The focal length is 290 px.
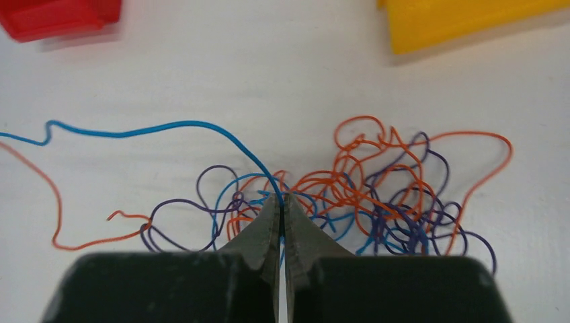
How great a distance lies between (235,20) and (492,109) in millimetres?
219

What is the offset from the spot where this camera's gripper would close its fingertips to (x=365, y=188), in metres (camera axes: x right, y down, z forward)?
(0.059, 0.000, 0.058)

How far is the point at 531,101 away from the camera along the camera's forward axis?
0.185m

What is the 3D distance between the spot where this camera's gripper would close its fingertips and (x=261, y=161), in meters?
0.090

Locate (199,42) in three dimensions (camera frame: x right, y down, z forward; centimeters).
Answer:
(-8.1, -11.5, 27.3)

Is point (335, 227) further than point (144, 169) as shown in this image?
No

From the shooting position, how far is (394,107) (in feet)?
0.690

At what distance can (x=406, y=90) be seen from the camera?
210 mm

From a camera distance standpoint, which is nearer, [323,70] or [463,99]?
[463,99]

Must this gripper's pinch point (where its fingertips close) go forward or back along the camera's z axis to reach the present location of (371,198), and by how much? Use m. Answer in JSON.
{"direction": "forward", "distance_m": 0.052}

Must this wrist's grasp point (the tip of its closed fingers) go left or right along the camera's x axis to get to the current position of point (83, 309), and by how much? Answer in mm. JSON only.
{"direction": "left", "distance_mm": 19}

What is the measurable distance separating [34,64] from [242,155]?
0.990 ft

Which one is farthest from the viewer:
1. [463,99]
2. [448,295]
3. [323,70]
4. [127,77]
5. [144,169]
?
[127,77]

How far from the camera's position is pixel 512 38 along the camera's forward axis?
0.194 metres

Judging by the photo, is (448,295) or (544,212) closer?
(448,295)

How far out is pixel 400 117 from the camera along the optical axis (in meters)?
0.208

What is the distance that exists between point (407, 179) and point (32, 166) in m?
0.381

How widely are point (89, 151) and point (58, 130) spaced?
55mm

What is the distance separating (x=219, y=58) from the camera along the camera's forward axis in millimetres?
263

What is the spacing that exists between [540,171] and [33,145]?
0.462 m

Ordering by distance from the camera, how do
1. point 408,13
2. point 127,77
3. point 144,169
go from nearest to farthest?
point 408,13, point 144,169, point 127,77

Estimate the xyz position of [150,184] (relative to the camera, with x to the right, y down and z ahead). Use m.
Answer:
(-0.123, 0.019, 0.265)

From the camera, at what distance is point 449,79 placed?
202 millimetres

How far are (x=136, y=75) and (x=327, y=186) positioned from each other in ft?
0.730

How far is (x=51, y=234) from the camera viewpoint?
29.3 centimetres

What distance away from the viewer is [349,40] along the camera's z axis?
0.229 metres

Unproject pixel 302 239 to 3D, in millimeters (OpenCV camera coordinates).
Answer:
(5, 22, 86)
